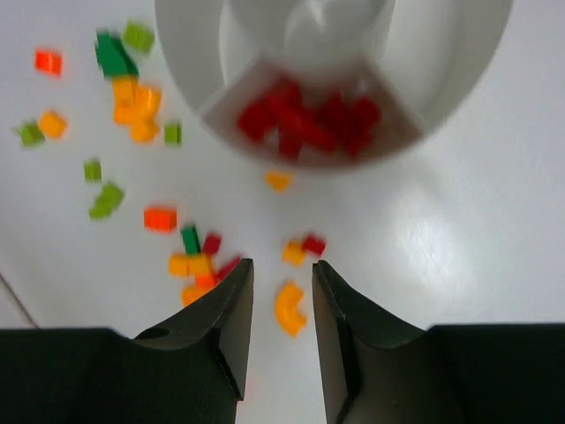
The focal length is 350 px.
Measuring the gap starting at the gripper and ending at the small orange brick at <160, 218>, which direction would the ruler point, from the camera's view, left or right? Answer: Left.
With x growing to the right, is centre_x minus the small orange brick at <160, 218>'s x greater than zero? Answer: Yes.
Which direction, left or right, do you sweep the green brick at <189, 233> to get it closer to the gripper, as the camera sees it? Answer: Right.
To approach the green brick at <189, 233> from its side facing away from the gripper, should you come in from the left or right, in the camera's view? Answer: Left.
